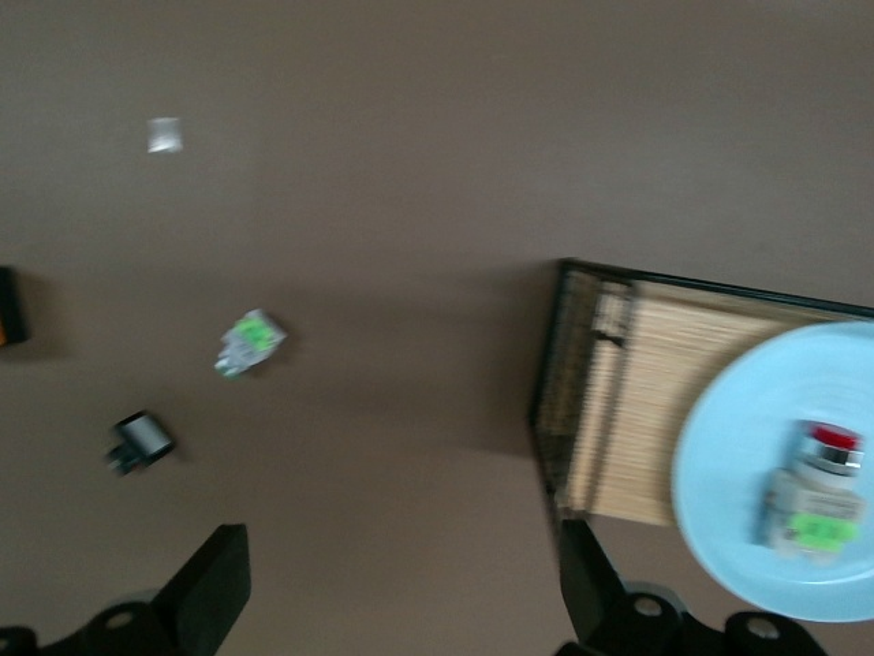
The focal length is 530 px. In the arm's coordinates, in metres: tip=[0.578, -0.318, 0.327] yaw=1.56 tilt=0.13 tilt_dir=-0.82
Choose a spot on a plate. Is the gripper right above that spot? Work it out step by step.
Plate: pixel (811, 372)
Where the gripper would land: (465, 335)
Error right in the image: about 0.212 m
Error up in the image: about 0.008 m, ignoring height (the point only appears below the landing spot because of the viewpoint)
Image right, in the arm's axes = (cos(yaw), sin(yaw)) = (cos(1.56), sin(1.56)) = (0.011, 1.000)
Image up, in the arm's axes = (-sin(yaw), cos(yaw)) = (-1.000, 0.011)
Move = error right * image right + error up * image up = 0.212 * (0.011, 1.000) + 0.008 * (-1.000, 0.011) = (-0.006, 0.212) m
Target = tip + move = (0.578, -0.318) + (-0.006, 0.212) = (0.572, -0.106) m
Distance to move = sqrt((-0.006)^2 + 0.212^2) = 0.212 m
Lined up (within 0.02 m)? 0.212 >= 0.02, so no
